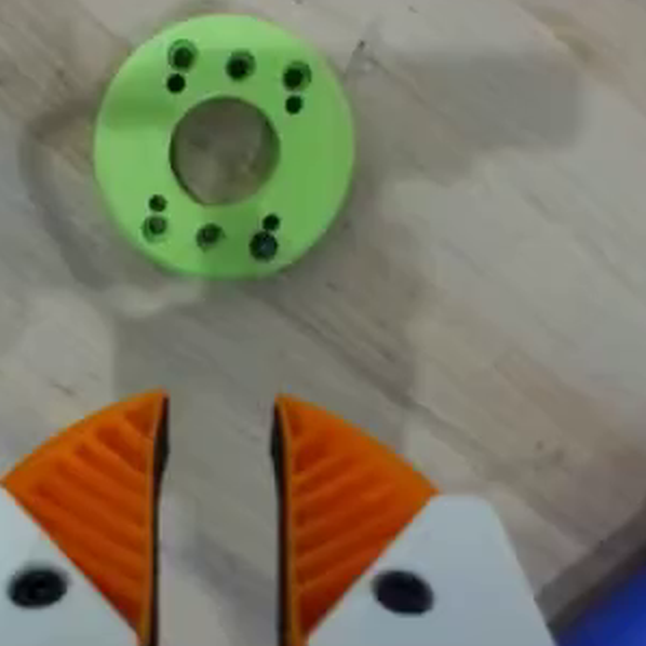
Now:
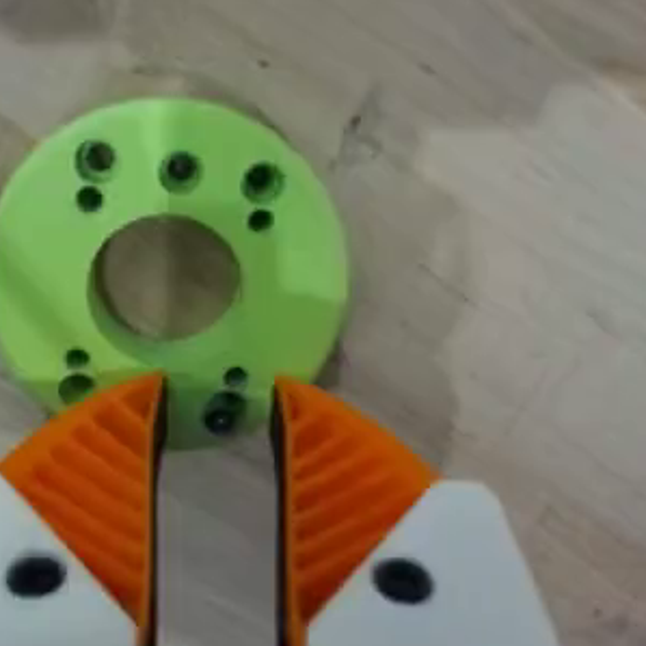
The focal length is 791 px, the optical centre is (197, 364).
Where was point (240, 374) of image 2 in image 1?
[275, 220]
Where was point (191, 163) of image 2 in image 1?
[247, 61]
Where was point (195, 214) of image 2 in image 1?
[249, 97]
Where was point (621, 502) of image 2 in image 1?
[556, 352]
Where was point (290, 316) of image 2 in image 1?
[312, 176]
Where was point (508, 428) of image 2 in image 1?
[470, 287]
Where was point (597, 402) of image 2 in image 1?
[536, 269]
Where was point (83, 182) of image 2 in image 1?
[171, 70]
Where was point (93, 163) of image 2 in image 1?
[179, 58]
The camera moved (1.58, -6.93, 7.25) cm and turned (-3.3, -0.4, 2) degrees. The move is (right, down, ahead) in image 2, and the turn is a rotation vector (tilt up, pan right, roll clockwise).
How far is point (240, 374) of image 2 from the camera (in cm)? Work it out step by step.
Match in image 1: (275, 220)
Lens distortion: small
With the camera's turn undone = (275, 220) rotated by (3.3, 0.4, -2) degrees = (276, 169)
Shift in y = 169 - 374 = -205 px
Pixels from centre = 169 - 364 = -195 px
Depth = (focal length × move down - pixels from centre × move ahead) / shift = (791 × (-6.93) - (-195) × 7.25) / (-205) = (-5481.63 - (-1413.75)) / (-205) = -4067.88 / (-205) = 19.8 cm
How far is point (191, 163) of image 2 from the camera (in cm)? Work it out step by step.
Match in image 1: (247, 61)
Lens distortion: small
With the camera's turn undone = (247, 61) rotated by (3.3, 0.4, -2) degrees = (242, 6)
Shift in y = 6 - 163 = -157 px
Pixels from centre = 6 - 364 = -358 px
Depth = (focal length × move down - pixels from centre × move ahead) / shift = (791 × (-6.93) - (-358) × 7.25) / (-157) = (-5481.63 - (-2595.5)) / (-157) = -2886.13 / (-157) = 18.4 cm
